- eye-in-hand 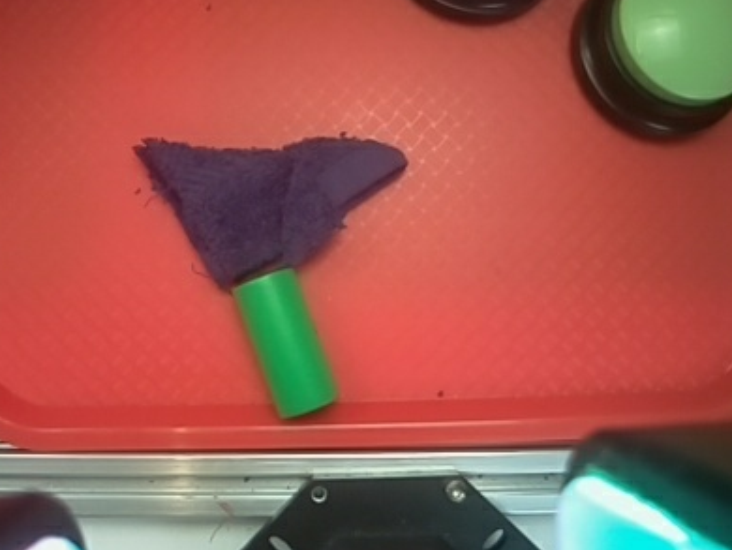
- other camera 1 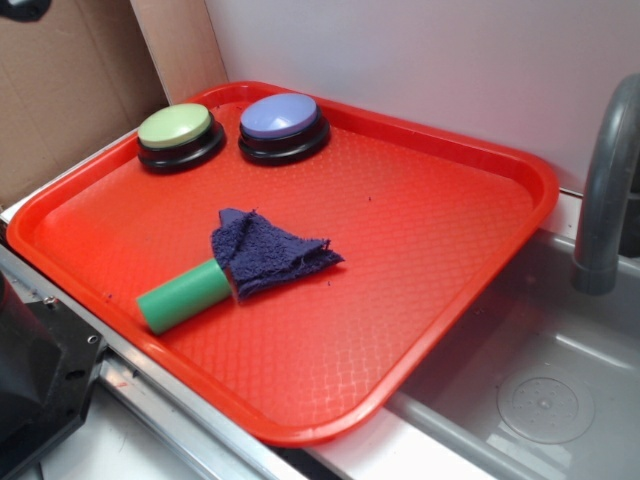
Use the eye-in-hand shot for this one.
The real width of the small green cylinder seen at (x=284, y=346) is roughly 27 mm.
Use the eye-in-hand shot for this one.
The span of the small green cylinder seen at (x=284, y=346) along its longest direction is 61 mm.
